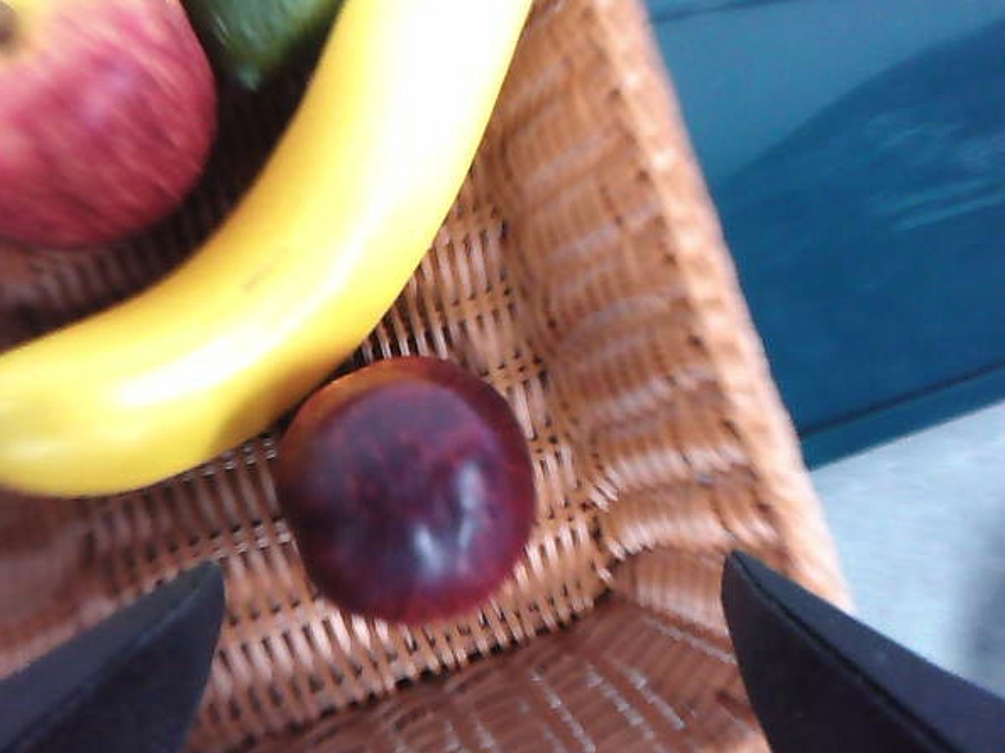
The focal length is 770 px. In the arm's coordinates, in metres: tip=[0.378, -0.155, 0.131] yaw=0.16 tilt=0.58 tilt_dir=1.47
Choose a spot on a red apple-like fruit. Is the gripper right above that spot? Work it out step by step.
Red apple-like fruit: pixel (66, 114)
Where the gripper would land: (453, 572)
Gap right in the image ≈ -0.077 m
Gap up in the image ≈ 0.087 m
Image right, in the arm's axes = (cos(yaw), sin(yaw)) = (cos(0.16), sin(0.16)) = (0.987, 0.159)
Image up, in the arm's axes = (-sin(yaw), cos(yaw)) = (-0.159, 0.987)
Move = gap right · image right + gap up · image up = -0.077 · (0.987, 0.159) + 0.087 · (-0.159, 0.987) = (-0.090, 0.074) m
Goal = tip + move = (0.378, -0.155) + (-0.090, 0.074) = (0.288, -0.081) m
Distance to move = √((-0.090)² + 0.074²) = 0.117 m
Lined up (within 0.02 m)? 0.117 ≥ 0.02, so no
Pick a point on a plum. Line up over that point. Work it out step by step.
Plum: pixel (408, 488)
Where the gripper would land: (453, 572)
Gap right in the image ≈ -0.009 m
Gap up in the image ≈ 0.017 m
Image right, in the arm's axes = (cos(yaw), sin(yaw)) = (cos(0.16), sin(0.16)) = (0.987, 0.159)
Image up, in the arm's axes = (-sin(yaw), cos(yaw)) = (-0.159, 0.987)
Move = gap right · image right + gap up · image up = -0.009 · (0.987, 0.159) + 0.017 · (-0.159, 0.987) = (-0.012, 0.015) m
Goal = tip + move = (0.378, -0.155) + (-0.012, 0.015) = (0.366, -0.140) m
Distance to move = √((-0.012)² + 0.015²) = 0.019 m
Lined up already (within 0.02 m)? 0.019 < 0.02, so yes
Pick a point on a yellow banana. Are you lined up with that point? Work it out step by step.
Yellow banana: pixel (246, 310)
Where the gripper would land: (453, 572)
Gap right in the image ≈ -0.045 m
Gap up in the image ≈ 0.057 m
Image right, in the arm's axes = (cos(yaw), sin(yaw)) = (cos(0.16), sin(0.16)) = (0.987, 0.159)
Image up, in the arm's axes = (-sin(yaw), cos(yaw)) = (-0.159, 0.987)
Move = gap right · image right + gap up · image up = -0.045 · (0.987, 0.159) + 0.057 · (-0.159, 0.987) = (-0.053, 0.049) m
Goal = tip + move = (0.378, -0.155) + (-0.053, 0.049) = (0.325, -0.106) m
Distance to move = √((-0.053)² + 0.049²) = 0.072 m
Lined up (within 0.02 m)? 0.072 ≥ 0.02, so no
